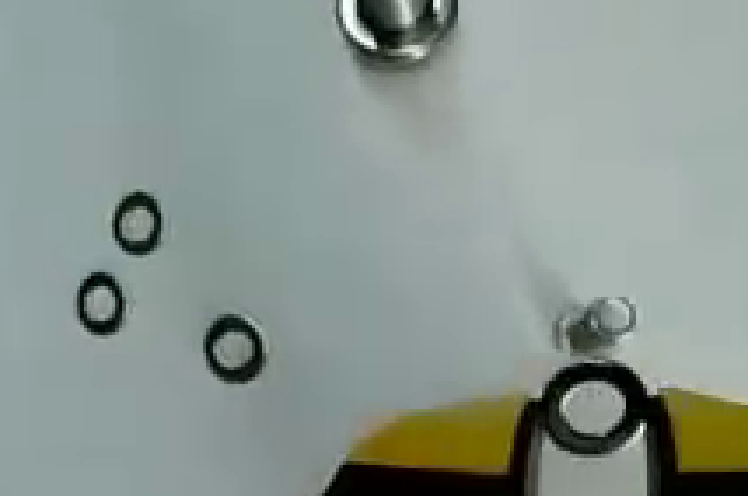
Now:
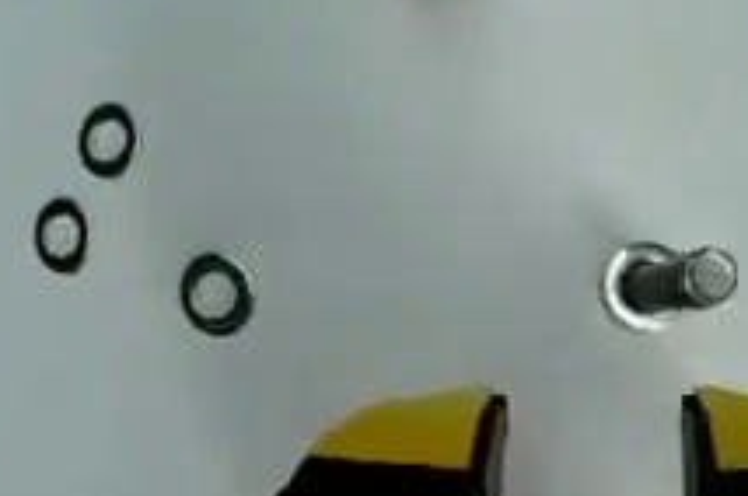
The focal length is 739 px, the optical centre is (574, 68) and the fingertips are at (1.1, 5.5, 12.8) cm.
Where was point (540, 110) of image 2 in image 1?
[498, 191]
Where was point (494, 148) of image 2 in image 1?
[461, 224]
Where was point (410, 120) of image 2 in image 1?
[391, 203]
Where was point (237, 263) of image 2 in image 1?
[253, 323]
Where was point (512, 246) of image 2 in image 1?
[477, 305]
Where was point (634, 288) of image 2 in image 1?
[576, 333]
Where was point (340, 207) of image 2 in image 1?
[336, 275]
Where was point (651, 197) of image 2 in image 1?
[598, 256]
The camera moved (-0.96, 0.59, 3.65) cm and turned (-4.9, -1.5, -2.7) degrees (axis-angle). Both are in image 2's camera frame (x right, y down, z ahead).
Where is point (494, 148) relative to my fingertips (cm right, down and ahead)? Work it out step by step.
In image 1: (461, 224)
Lens distortion: too large to triangulate
Estimated depth ≈ 16.9 cm
Right of the camera = (x − centre x) × depth / focal length = (494 − 574) × 16.9 / 739 = -1.8 cm
Down from the camera = (y − centre y) × depth / focal length = (148 − 68) × 16.9 / 739 = 1.8 cm
From the fingertips = (right, down, depth) − fingertips = (-1.8, 1.8, 16.9) − (1.1, 5.5, 12.8) = (-2.9, -3.7, 4.1) cm
Would closing now pinch that exact spot? no
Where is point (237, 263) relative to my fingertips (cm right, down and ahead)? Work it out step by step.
In image 1: (253, 323)
Lens distortion: too large to triangulate
Estimated depth ≈ 15.4 cm
Right of the camera ≈ -7.8 cm
Down from the camera ≈ 4.5 cm
From the fingertips = (right, down, depth) − fingertips = (-7.8, 4.5, 15.4) − (1.1, 5.5, 12.8) = (-8.9, -1.0, 2.6) cm
Would closing now pinch that exact spot? no
